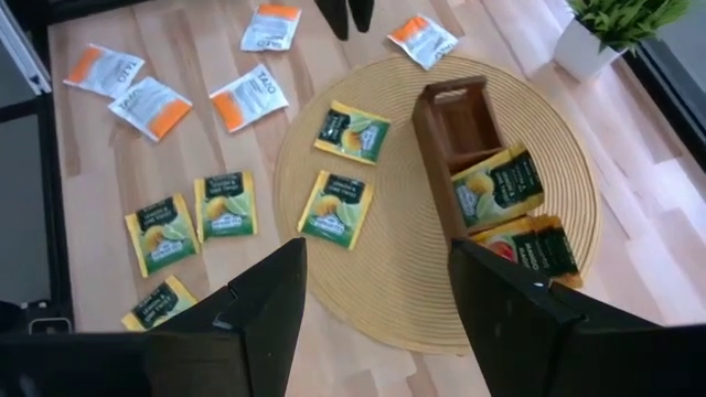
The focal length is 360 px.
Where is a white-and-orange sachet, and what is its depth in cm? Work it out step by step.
Position in the image: (423, 40)
Edge pixels: (405, 22), (443, 57)
Size in the image = √((443 - 405)² + (57 - 22)²) = 52 px
Actual size ≈ 7.2 cm
Distance = focal length · actual size / size in the image = 360 · 7.2 / 52 = 49.8 cm
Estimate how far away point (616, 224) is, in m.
0.401
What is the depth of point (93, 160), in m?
0.422
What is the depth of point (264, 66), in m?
0.462
